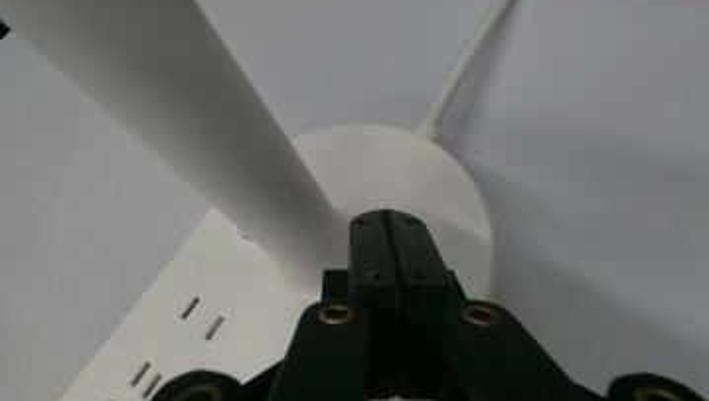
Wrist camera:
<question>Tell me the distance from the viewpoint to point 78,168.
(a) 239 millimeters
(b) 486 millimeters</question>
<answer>a</answer>
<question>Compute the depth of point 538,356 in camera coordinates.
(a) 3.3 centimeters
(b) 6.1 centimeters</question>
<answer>b</answer>
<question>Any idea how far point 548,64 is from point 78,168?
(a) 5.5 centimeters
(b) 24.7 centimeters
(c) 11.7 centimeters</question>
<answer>b</answer>
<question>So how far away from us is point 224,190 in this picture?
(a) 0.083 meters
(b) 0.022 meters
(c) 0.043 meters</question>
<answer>a</answer>
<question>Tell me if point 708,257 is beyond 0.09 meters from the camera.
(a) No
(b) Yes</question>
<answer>b</answer>
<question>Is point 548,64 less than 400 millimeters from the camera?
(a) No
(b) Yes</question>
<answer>b</answer>
